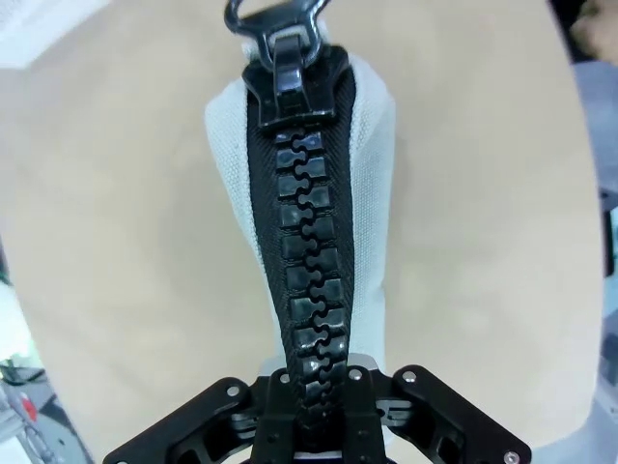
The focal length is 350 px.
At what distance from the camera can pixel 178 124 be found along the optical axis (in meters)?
0.247

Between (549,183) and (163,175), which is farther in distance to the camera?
(163,175)

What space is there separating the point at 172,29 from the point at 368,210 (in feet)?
0.788

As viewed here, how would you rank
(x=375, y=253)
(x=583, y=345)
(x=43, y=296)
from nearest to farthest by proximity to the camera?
(x=375, y=253)
(x=583, y=345)
(x=43, y=296)

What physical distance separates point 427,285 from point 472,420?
0.546 ft

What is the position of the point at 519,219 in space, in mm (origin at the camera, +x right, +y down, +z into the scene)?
(150, -13, 221)

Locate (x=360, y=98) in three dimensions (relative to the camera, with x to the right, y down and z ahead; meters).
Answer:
(0.016, -0.043, 0.101)

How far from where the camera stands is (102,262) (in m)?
0.282

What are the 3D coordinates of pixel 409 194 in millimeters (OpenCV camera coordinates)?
(68, -30, 231)

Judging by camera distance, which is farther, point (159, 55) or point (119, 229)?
point (119, 229)

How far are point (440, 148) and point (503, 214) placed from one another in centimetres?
6.5

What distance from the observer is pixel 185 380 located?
29.0cm

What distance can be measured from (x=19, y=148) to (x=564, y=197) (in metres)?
0.514

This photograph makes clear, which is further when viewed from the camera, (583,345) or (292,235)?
(583,345)

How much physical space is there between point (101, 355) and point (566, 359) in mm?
442

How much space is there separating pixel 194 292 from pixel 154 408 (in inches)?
5.88

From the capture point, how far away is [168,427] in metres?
0.080

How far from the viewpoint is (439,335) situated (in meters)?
0.247

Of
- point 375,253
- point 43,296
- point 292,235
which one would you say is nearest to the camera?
point 292,235

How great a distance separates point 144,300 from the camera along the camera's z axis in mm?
281

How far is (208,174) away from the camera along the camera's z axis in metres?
0.251

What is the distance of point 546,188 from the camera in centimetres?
21.3

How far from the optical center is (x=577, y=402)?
0.238 metres
